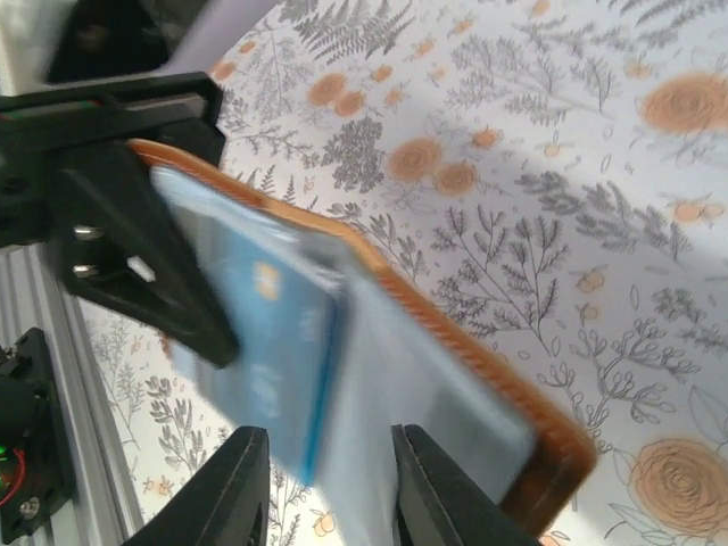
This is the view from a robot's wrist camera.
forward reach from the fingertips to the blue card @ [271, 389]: 2.1 inches.
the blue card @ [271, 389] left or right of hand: Left.
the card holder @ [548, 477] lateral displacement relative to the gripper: Right by 1.5 inches.
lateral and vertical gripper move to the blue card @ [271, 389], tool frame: Left by 0.8 inches, then down by 1.1 inches.
